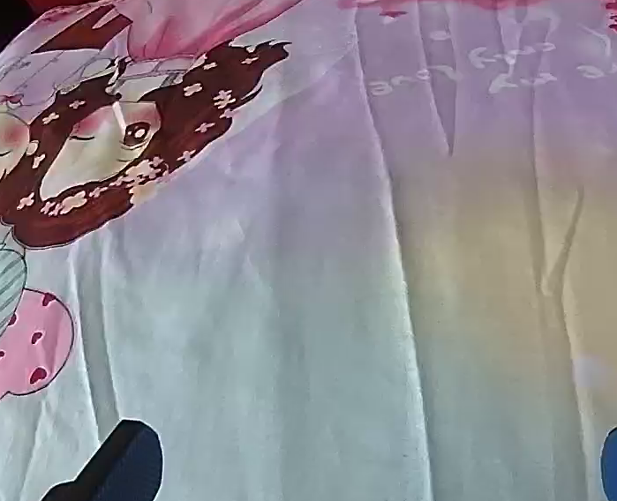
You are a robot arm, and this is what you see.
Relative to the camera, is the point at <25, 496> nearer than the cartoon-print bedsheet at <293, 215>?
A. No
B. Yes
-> B.
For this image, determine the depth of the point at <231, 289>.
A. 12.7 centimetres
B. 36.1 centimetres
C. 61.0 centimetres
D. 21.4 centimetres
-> D.
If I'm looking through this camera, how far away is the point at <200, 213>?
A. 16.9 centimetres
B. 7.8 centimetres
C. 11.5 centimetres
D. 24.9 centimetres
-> D.
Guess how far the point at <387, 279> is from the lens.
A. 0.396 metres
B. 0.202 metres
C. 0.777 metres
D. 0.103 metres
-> B.
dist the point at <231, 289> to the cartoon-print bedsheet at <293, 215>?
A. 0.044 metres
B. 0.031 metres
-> A.
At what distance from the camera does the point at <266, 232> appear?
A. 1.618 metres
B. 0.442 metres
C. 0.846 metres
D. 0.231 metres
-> D.
